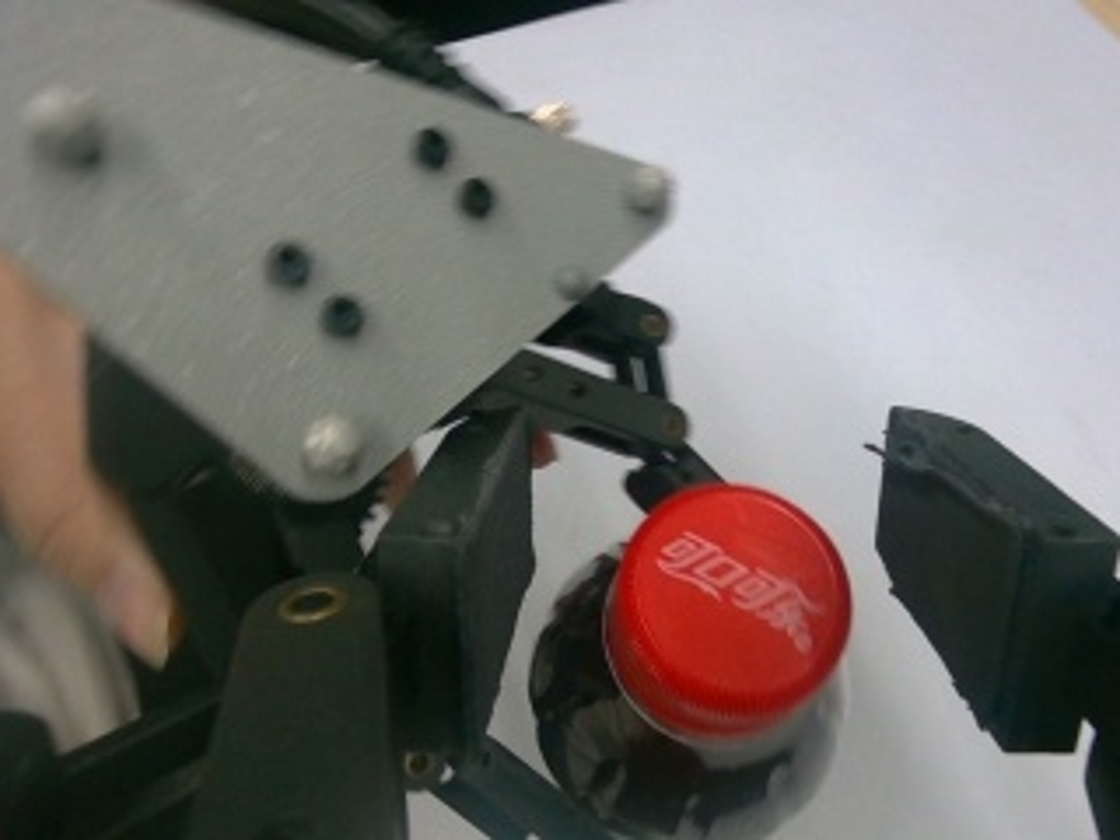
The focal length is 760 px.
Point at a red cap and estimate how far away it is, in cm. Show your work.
Pixel: (729, 603)
Edges: (624, 564), (830, 667)
Apparent size = sqrt((830 - 624)^2 + (667 - 564)^2) = 230 px
Real size: about 2.5 cm
Depth = focal length * real size / apparent size = 760 * 2.5 / 230 = 8.3 cm
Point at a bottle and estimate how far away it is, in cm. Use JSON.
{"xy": [684, 684], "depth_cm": 8.0}
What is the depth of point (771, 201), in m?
0.378
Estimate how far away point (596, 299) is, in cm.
16.1
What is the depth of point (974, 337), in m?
0.338
